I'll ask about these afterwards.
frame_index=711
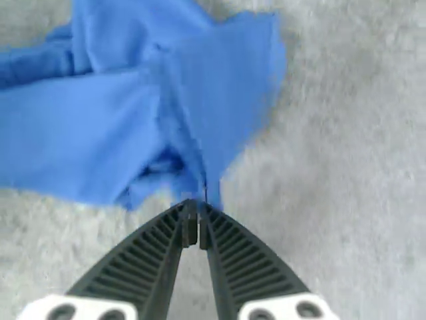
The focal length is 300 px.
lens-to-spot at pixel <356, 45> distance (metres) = 0.245
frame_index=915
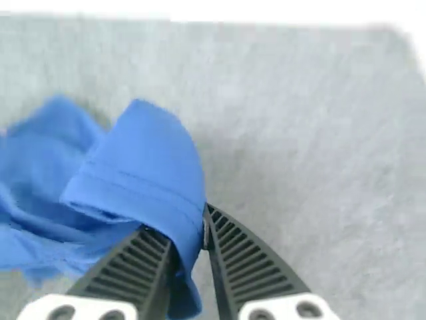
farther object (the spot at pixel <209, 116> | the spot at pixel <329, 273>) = spot at pixel <209, 116>
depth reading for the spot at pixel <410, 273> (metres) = 0.328
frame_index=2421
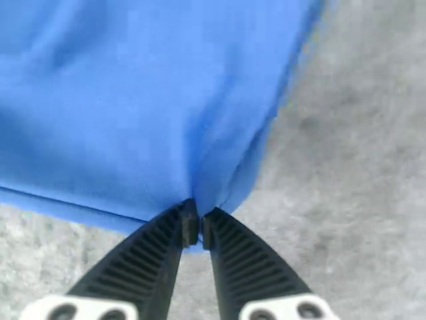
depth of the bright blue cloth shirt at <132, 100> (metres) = 0.140
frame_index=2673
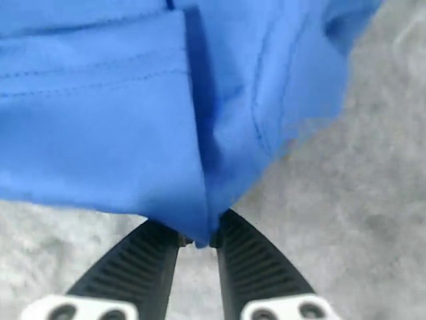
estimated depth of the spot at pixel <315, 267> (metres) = 0.130
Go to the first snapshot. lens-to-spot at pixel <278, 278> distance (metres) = 0.089
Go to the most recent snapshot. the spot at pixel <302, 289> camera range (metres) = 0.083
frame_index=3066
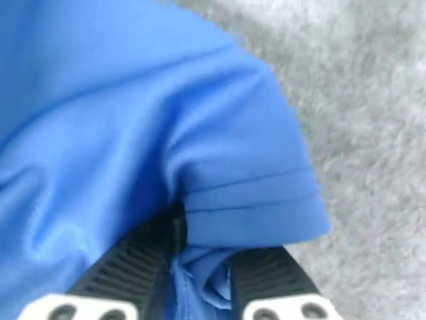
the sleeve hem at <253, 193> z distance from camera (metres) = 0.101
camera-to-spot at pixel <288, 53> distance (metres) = 0.113
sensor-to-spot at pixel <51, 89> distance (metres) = 0.103
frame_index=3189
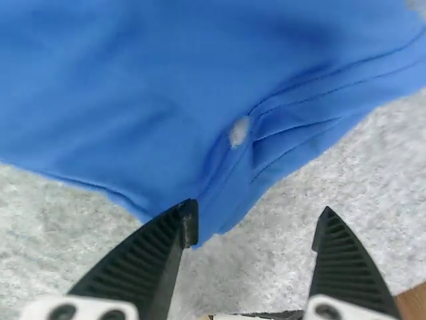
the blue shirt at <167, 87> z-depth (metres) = 0.151
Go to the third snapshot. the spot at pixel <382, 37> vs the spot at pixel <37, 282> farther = spot at pixel <37, 282>
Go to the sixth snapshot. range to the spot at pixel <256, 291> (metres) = 0.239
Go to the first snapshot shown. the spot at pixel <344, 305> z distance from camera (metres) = 0.295
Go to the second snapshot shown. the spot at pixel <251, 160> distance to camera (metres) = 0.352
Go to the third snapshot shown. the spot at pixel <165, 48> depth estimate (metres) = 0.134
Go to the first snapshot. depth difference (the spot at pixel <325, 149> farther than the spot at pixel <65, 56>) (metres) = 0.056
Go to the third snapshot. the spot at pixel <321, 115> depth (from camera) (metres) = 0.151
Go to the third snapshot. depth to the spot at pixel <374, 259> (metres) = 0.178
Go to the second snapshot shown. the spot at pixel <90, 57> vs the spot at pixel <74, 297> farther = spot at pixel <90, 57>
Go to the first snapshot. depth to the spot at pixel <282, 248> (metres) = 0.276
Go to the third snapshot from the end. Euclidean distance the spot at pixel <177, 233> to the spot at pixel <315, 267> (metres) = 0.062
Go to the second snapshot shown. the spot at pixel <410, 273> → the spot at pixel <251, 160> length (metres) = 0.213
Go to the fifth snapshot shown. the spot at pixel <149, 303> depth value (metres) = 0.081
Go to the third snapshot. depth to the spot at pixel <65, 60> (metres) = 0.134
